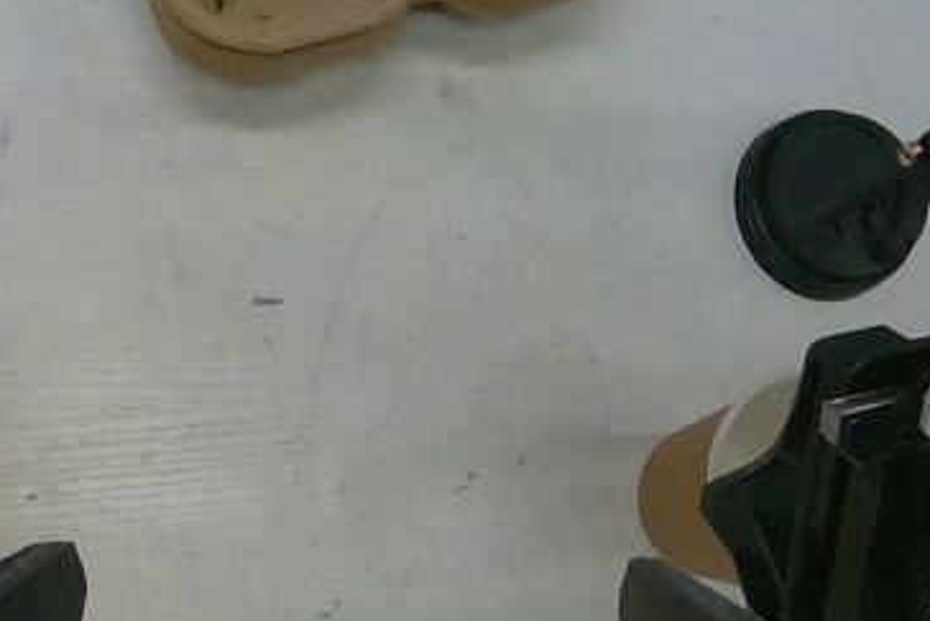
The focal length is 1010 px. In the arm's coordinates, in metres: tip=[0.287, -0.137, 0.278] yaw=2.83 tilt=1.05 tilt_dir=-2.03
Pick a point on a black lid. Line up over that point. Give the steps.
Black lid: pixel (831, 215)
Spot straight below the gripper: (219, 589)
Offset right in the image: about 0.274 m
Offset up in the image: about 0.174 m
Image right, in the arm's axes = (cos(yaw), sin(yaw)) = (cos(2.83), sin(2.83)) = (-0.952, 0.307)
Image up, in the arm's axes = (-sin(yaw), cos(yaw)) = (-0.307, -0.952)
Move = offset right * image right + offset up * image up = 0.274 * (-0.952, 0.307) + 0.174 * (-0.307, -0.952) = (-0.314, -0.082) m
Target = tip + move = (0.287, -0.137) + (-0.314, -0.082) = (-0.027, -0.219) m
Length of the move = sqrt((-0.314)^2 + (-0.082)^2) = 0.325 m
Lined up before the move (within 0.02 m)? 0.325 >= 0.02, so no
